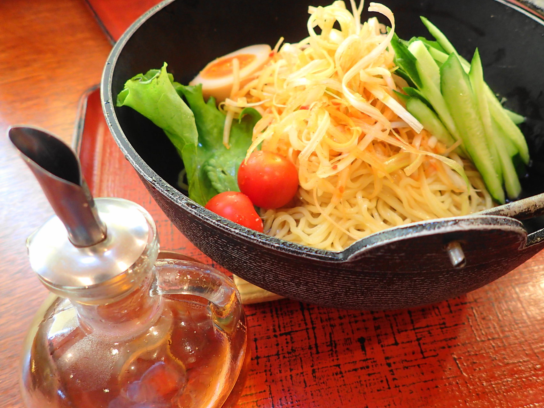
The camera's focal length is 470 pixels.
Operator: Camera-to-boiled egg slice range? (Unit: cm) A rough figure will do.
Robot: 23
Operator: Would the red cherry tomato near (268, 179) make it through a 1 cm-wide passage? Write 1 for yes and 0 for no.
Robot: 0
